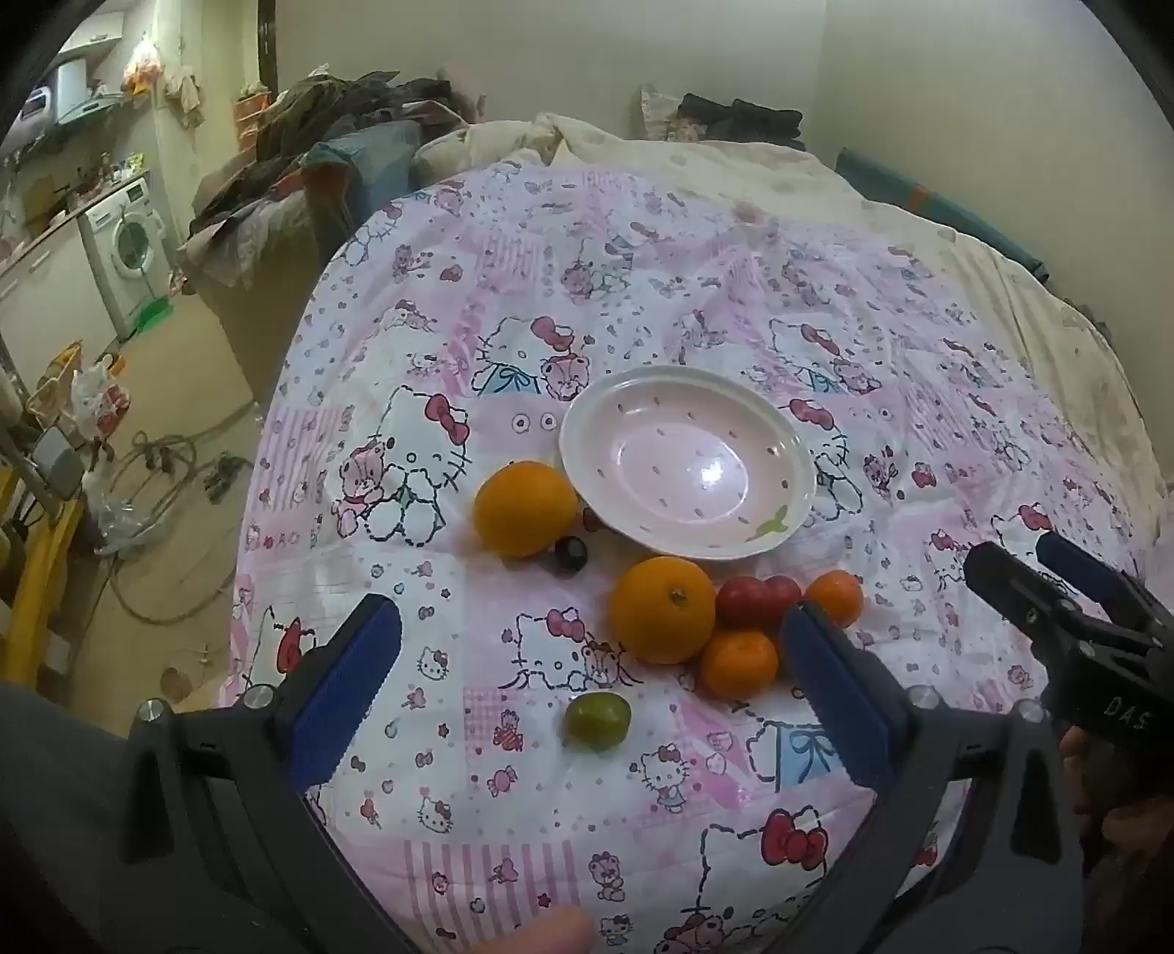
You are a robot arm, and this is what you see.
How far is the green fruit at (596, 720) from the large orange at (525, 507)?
4.9 inches.

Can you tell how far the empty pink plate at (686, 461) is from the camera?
14.1 inches.

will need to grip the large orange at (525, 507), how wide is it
2.6 inches.

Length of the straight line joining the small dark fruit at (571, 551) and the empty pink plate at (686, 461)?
5.3 inches.

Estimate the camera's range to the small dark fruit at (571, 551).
10.8 inches.

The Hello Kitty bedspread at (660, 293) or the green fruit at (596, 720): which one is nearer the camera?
The green fruit.

